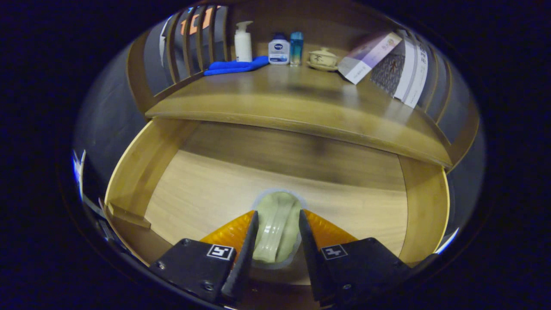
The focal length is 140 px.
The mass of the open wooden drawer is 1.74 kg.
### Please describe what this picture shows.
A gripper with two orange-sided fingers holds a pale green item over an open wooden drawer, while bottles, a blue cloth, a small lidded pot and boxes rest on the wooden surface behind it.

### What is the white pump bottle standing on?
The white pump bottle is standing on the wooden surface above the open drawer.

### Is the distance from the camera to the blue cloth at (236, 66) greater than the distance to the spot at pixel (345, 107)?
yes

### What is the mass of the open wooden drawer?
The mass of the open wooden drawer is 1.74 kg.

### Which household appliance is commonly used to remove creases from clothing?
An iron.

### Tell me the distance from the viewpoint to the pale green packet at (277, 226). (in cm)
12.8 cm

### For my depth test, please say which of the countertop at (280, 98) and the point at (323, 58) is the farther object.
the point at (323, 58)

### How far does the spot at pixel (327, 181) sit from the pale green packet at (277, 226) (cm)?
11.6 cm

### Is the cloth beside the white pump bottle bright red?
No, the cloth beside the white pump bottle is blue.

